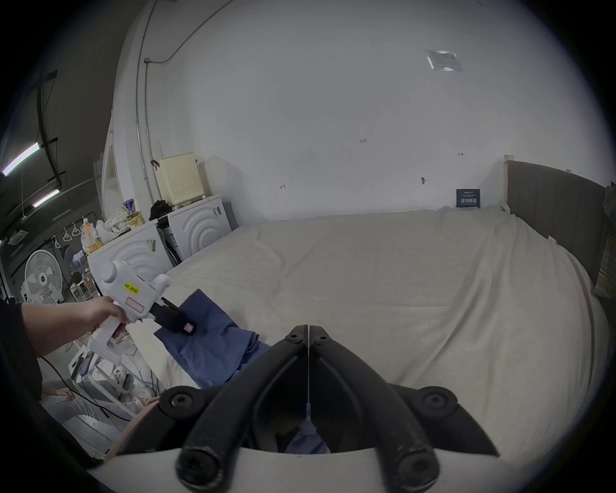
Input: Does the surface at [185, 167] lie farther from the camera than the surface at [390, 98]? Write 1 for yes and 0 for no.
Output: 1
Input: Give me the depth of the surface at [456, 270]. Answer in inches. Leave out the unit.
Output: 16
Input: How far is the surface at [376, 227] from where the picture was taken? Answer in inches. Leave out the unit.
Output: 33
